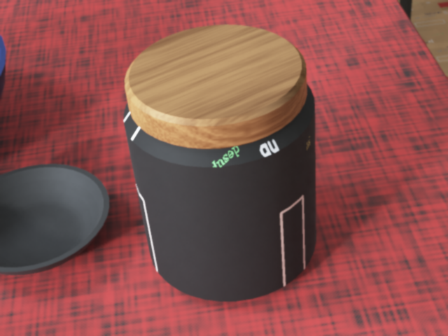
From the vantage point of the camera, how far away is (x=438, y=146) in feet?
1.501

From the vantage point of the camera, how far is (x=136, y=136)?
0.337 m

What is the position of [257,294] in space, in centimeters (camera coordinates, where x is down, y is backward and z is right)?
(5.9, -37.1, 1.6)

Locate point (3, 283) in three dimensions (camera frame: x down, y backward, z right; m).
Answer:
(0.059, -0.401, -0.112)

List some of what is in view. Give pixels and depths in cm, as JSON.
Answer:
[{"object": "bowl", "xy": [47, 216], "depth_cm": 43.2}]

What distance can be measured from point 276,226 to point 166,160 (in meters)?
0.060

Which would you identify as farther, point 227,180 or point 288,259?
point 288,259

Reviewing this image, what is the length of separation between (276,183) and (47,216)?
15.4cm

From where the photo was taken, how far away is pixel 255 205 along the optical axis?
1.104 ft

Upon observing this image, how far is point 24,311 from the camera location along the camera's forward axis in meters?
0.386

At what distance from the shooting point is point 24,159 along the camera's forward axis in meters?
0.479

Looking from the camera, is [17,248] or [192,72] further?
[17,248]

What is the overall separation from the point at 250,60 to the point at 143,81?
47mm

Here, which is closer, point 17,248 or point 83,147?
point 17,248

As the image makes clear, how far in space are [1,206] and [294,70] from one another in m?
0.192

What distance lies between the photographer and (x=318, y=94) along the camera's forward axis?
1.664 feet

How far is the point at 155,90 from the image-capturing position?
33.0cm

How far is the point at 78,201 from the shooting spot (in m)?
0.434
